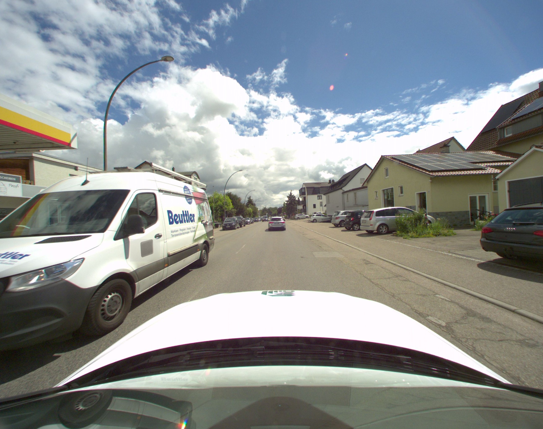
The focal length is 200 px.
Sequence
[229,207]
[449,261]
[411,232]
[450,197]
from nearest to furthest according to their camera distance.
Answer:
[449,261] < [411,232] < [450,197] < [229,207]

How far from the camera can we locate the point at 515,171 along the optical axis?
918cm

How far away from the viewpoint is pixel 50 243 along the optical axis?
277 cm

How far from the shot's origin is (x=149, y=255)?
3.68 metres

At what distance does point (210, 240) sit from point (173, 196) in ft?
9.26

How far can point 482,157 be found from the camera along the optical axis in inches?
639

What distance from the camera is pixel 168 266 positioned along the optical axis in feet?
14.3

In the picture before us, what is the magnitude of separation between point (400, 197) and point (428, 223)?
25.2 feet

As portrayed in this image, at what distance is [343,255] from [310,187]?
6240cm

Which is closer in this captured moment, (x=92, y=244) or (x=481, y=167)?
(x=92, y=244)

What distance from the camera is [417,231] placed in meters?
10.4

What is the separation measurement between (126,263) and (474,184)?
64.9 feet

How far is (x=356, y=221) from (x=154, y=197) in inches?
555

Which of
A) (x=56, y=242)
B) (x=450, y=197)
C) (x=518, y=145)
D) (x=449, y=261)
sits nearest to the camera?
(x=56, y=242)

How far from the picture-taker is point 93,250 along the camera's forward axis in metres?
2.75

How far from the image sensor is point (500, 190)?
986 centimetres

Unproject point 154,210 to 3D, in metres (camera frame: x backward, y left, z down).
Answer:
(-4.00, 2.37, -0.05)

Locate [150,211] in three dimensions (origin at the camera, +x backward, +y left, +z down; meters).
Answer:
(-4.05, 2.49, -0.05)

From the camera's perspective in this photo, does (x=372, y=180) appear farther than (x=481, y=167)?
Yes

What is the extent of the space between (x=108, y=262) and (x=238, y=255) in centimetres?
521

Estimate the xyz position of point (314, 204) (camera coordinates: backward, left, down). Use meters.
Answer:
(-67.46, -13.15, -2.84)

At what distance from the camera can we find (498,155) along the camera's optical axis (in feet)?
54.6
